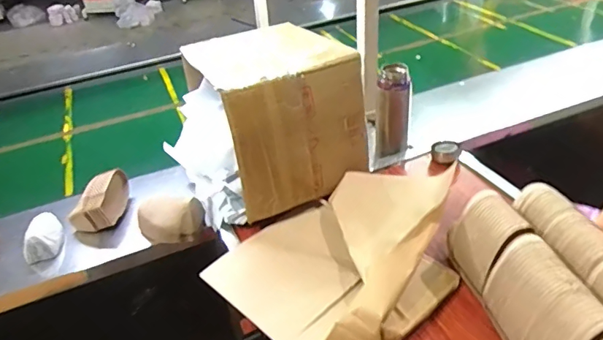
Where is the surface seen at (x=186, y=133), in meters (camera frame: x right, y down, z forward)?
(-0.256, -0.081, 1.035)

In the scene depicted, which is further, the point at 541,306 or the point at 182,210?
the point at 182,210

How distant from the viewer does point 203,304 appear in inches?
68.68

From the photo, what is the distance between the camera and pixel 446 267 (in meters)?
0.84

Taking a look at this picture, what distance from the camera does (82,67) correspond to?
5.626 feet

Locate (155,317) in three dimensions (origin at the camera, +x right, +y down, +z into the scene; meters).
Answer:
(-0.526, 0.527, 1.694)

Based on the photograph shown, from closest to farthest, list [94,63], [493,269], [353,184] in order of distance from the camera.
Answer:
[493,269], [353,184], [94,63]

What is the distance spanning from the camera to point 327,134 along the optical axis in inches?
36.64

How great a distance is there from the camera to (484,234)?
72.9 cm

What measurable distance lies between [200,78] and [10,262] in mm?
555

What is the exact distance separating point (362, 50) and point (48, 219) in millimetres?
829

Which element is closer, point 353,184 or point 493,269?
point 493,269

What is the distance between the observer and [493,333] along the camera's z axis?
29.16 inches

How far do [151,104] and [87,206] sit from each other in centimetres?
66.1

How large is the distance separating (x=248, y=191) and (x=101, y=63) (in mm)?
1167

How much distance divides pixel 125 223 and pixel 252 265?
336 mm

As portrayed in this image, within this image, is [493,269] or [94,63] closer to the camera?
[493,269]

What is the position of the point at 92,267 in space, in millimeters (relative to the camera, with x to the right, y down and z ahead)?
(-433, 202, 970)

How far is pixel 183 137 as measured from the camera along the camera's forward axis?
40.59 inches

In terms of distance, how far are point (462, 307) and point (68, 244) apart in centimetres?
79.5

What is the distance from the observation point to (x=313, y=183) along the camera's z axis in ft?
3.07

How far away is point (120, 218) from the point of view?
1045 mm

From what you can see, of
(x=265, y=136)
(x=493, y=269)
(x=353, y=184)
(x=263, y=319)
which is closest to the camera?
(x=493, y=269)
